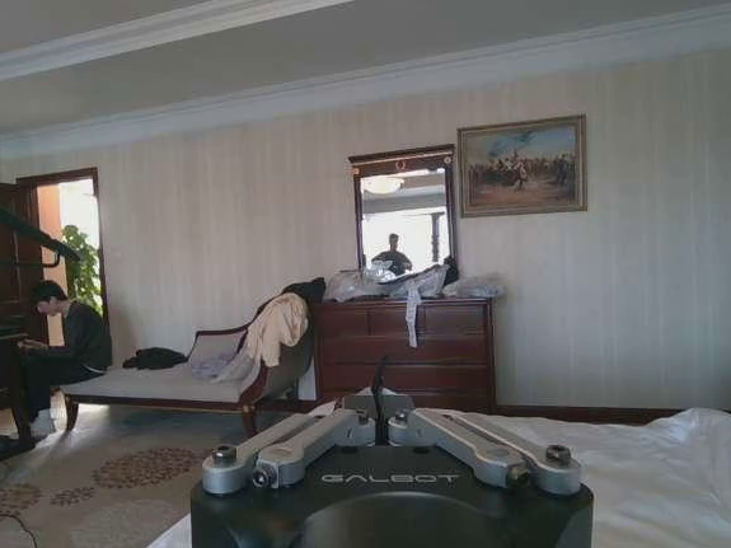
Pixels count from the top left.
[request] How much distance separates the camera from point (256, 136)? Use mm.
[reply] 3940 millimeters
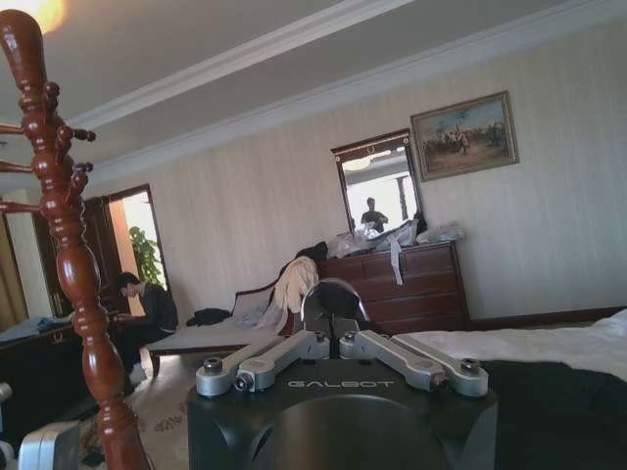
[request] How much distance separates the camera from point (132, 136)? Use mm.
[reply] 4054 millimeters
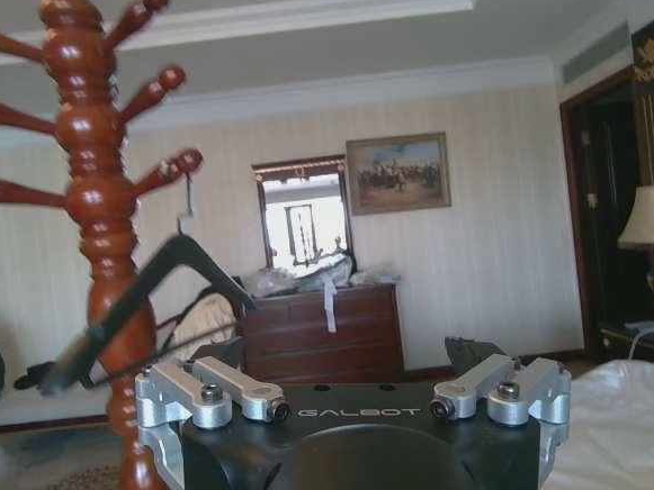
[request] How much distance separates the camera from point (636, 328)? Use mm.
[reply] 2348 millimeters
